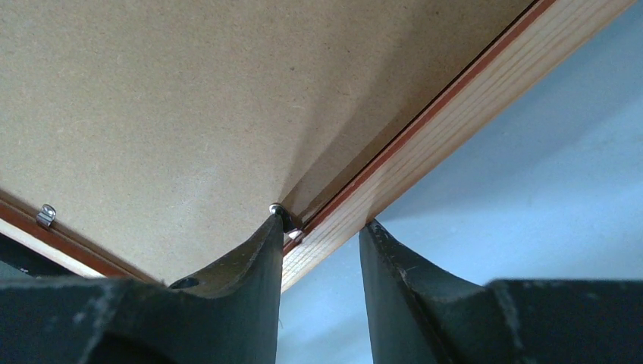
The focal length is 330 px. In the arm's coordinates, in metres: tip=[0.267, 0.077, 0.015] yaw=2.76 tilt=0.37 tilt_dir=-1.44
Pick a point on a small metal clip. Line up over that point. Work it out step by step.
Small metal clip: pixel (45, 216)
Where the gripper would land: (323, 220)
Offset right in the picture ≈ -0.159 m
Offset up in the picture ≈ -0.020 m
Picture right, in the arm's axes = (cos(yaw), sin(yaw)) = (cos(2.76), sin(2.76)) = (-0.928, 0.372)
Picture up, in the arm's axes = (-sin(yaw), cos(yaw)) = (-0.372, -0.928)
Move = offset right · picture right + offset up · picture up = -0.159 · (-0.928, 0.372) + (-0.020) · (-0.372, -0.928) = (0.155, -0.041) m
Goal = tip + move = (0.267, 0.077) + (0.155, -0.041) = (0.422, 0.036) m
Distance to move = √(0.155² + (-0.041)²) = 0.160 m
Lined up already (within 0.02 m)? 0.160 ≥ 0.02, so no
